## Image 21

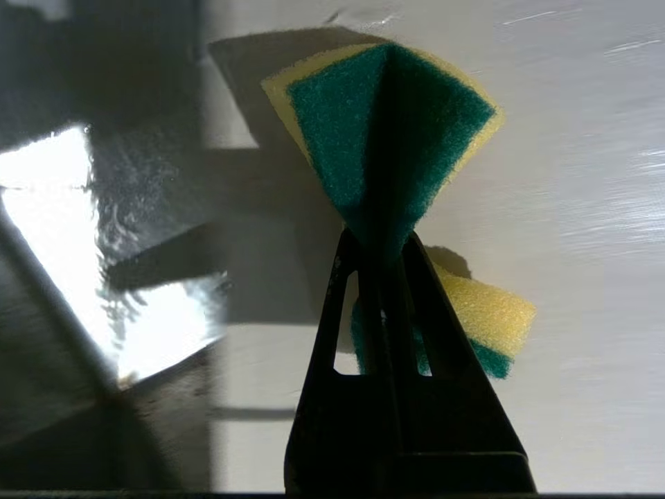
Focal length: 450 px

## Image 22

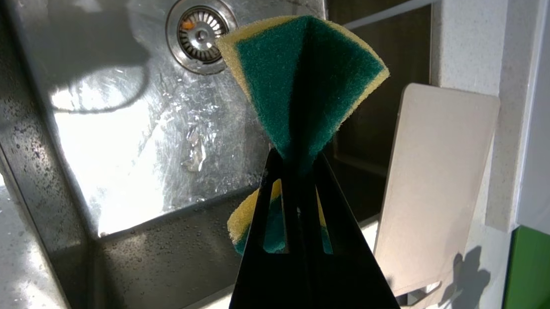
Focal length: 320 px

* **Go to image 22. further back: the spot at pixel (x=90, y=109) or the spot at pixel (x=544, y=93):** the spot at pixel (x=544, y=93)
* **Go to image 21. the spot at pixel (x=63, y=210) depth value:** 0.315 m
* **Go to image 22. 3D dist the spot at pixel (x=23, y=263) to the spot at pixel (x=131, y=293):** 0.162 m
